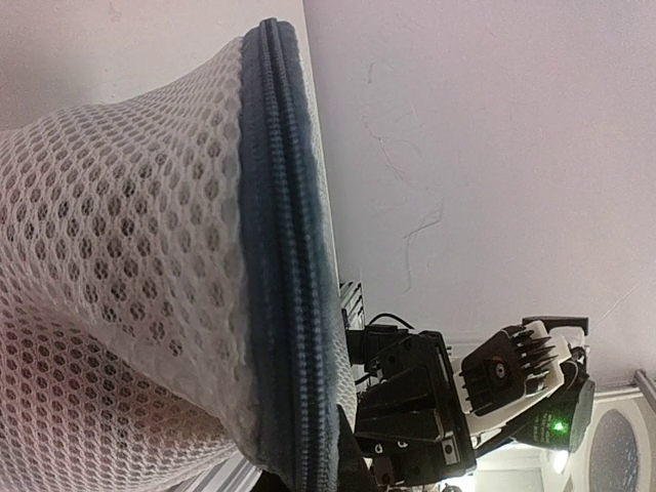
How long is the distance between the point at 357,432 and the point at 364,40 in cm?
69.9

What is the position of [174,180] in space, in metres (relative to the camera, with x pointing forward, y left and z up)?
(0.074, 0.033, 0.013)

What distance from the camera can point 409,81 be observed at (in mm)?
628

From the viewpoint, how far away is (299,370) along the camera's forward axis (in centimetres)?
6.2

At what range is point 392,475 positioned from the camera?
0.19 metres

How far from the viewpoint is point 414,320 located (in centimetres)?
74.6

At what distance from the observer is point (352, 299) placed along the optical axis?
29.42 inches

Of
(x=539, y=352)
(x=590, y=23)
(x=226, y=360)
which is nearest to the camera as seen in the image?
(x=226, y=360)

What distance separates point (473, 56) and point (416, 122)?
18.0cm

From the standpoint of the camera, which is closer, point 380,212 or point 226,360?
point 226,360

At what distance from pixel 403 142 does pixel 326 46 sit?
26.4 centimetres

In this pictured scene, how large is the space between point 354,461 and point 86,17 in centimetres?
32.4

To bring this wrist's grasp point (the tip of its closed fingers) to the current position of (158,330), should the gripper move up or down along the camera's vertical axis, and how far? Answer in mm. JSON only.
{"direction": "up", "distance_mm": 31}

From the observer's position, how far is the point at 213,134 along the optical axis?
71 millimetres

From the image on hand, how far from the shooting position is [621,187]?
0.52 meters

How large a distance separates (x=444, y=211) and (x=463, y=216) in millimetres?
41

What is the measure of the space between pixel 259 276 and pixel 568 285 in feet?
2.53

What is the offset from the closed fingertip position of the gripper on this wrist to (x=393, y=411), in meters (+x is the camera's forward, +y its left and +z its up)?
(0.087, -0.043, -0.044)

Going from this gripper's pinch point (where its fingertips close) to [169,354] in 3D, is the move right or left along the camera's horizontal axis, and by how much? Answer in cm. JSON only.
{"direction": "left", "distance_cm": 3.6}

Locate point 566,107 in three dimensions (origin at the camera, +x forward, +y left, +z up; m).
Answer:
(0.528, -0.478, 0.259)

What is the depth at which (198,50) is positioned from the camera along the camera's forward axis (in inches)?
13.04

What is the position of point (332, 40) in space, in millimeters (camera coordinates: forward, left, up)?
(656, -27, 422)

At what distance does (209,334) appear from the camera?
7.0 centimetres

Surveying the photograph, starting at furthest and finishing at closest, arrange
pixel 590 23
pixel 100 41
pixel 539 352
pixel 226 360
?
pixel 590 23, pixel 100 41, pixel 539 352, pixel 226 360

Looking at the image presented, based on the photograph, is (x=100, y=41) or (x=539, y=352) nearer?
(x=539, y=352)

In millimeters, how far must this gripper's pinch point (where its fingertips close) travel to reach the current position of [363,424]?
94

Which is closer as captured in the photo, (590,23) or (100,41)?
(100,41)
